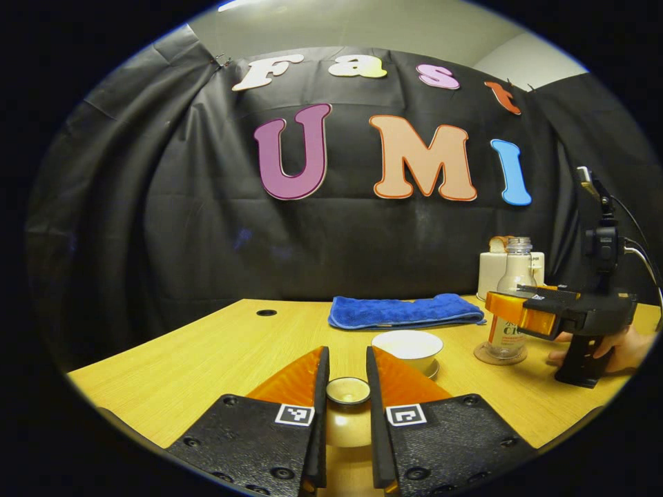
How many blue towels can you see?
There is one blue towel.
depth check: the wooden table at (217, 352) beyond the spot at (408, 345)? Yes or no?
Yes.
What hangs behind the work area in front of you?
A black cloth with colourful letters on it hangs behind the work area.
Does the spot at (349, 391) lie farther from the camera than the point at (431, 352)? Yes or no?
No.
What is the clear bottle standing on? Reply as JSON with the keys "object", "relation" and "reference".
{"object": "clear bottle", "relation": "on", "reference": "round coaster"}
